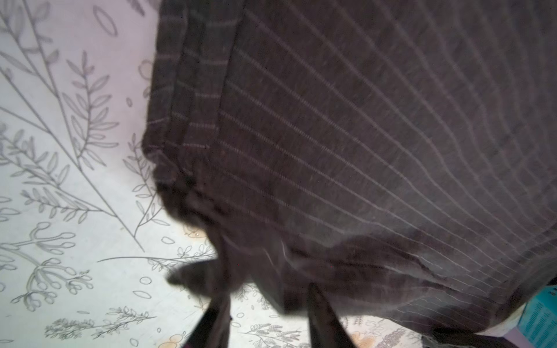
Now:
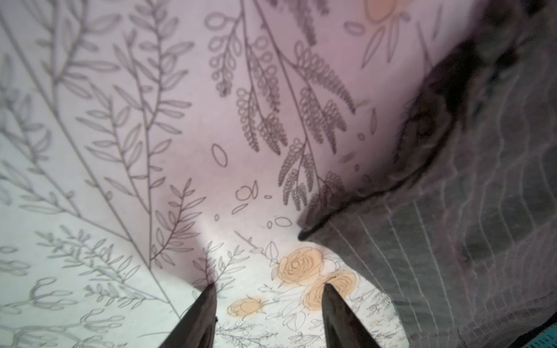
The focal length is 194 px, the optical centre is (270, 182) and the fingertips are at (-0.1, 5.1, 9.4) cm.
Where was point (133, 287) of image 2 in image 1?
[71, 194]
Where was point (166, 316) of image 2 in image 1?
[118, 234]
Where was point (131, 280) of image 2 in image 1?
[66, 184]
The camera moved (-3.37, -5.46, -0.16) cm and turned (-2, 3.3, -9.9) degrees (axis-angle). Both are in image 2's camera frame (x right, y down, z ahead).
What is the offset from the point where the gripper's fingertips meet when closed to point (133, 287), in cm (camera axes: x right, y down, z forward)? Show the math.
In image 1: (71, 194)
Lens distortion: small
Corrected for the turn = (71, 194) rotated by (2, -3.3, 9.9) degrees = (48, 150)
Shift in y = 150 - 287 = -137 px
Pixels from centre = 150 - 182 = -32 px
Depth = (focal length * move down - pixels from centre * move ahead) / shift = (194 * (-5.46) - (-32) * (-0.16)) / (-137) = (-1059.24 - 5.12) / (-137) = -1064.36 / (-137) = 7.8 cm
Right of the camera ~ -5.5 cm
Down from the camera ~ 3.9 cm
From the fingertips = (right, down, depth) - fingertips = (-5.5, 3.9, 7.8) - (-0.1, 5.1, 9.4) = (-5.4, -1.2, -1.6) cm
If I closed now, would that point be between the fingertips? no
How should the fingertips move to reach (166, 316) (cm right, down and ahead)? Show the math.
In image 1: (118, 234)
Lens distortion: small
Corrected for the turn = (118, 234) rotated by (2, -3.3, 9.9) degrees = (94, 200)
Shift in y = 200 - 316 = -116 px
Pixels from centre = 200 - 182 = 18 px
Depth = (focal length * move down - pixels from centre * move ahead) / shift = (194 * (-5.46) - 18 * (-0.16)) / (-116) = (-1059.24 - (-2.88)) / (-116) = -1056.36 / (-116) = 9.1 cm
Right of the camera ~ -4.9 cm
Down from the camera ~ 5.9 cm
From the fingertips = (right, down, depth) - fingertips = (-4.9, 5.9, 9.1) - (-0.1, 5.1, 9.4) = (-4.8, 0.8, -0.3) cm
If I closed now, would that point be between the fingertips? maybe
